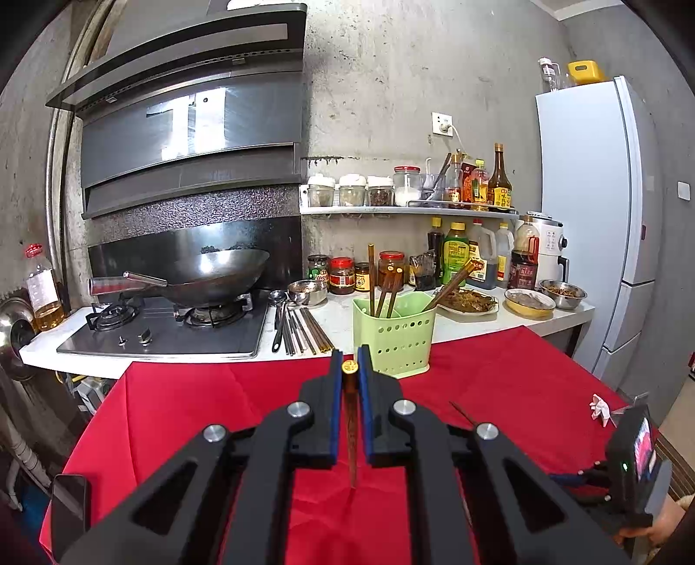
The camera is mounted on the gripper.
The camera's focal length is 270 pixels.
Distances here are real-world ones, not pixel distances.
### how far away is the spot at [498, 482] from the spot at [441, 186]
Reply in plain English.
The direct distance between the spot at [441, 186] and the spot at [498, 482] works out to 0.909 meters.

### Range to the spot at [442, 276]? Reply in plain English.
The spot at [442, 276] appears at a camera distance of 0.972 meters.

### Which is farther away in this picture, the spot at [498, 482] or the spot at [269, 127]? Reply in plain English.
Out of the spot at [498, 482] and the spot at [269, 127], the one further from the camera is the spot at [269, 127].

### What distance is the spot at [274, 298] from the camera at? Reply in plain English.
The estimated depth of the spot at [274, 298] from the camera is 0.813 meters.

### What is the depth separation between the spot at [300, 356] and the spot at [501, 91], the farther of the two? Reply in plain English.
Seen from the camera, the spot at [501, 91] lies further off than the spot at [300, 356] by about 0.238 meters.

